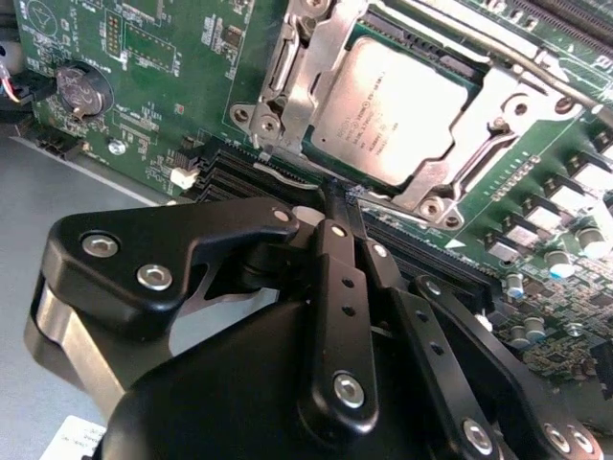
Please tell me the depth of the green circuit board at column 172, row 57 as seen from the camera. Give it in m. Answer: Looks like 0.140m.
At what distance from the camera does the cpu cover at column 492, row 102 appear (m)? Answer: It's 0.114m away.
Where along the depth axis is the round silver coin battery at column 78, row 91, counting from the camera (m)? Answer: 0.154m or so.
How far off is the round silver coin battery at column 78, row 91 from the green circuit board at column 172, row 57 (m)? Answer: It comes to 0.047m.
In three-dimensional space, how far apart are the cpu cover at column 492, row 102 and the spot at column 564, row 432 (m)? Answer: Somewhere around 0.088m.
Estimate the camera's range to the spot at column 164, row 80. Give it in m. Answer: Close to 0.147m.
